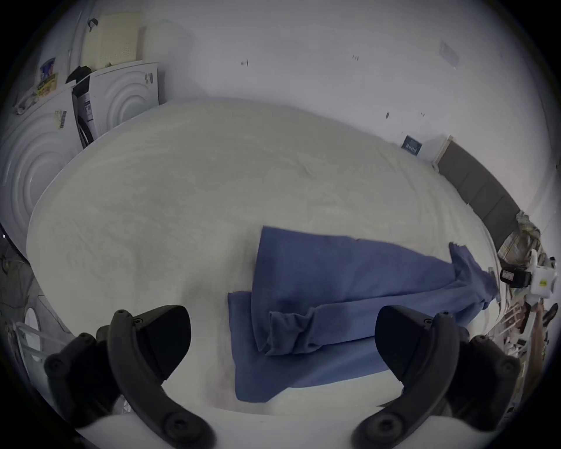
Depth of the point at (169, 215) from the viewer? Roughly is fine. Answer in a sentence.
Its depth is about 20 cm.
In the actual world, the point at (320, 125) is how far from the point at (247, 181)? Roughly is fine. Tell me briefly.
Just about 53 cm.
The point at (377, 283) vs the point at (320, 125): is the first one farther from the camera?
no
How much distance separates the camera from the point at (332, 244)? Roughly is fine. Tell me briefly.
Depth: 22 cm.
If you measured from the camera, would the point at (190, 133) or the point at (247, 181) be closer? Answer in a sentence.
The point at (247, 181) is nearer the lens.
I need the actual distance from the point at (377, 283) to the point at (169, 215), not the on-screen one. Roughly is fine. Tell me briefly.
Best guess: 30 cm.
What's the camera's distance to the point at (269, 270)? Roughly is fine. Answer in a sentence.
I'd estimate 18 cm.
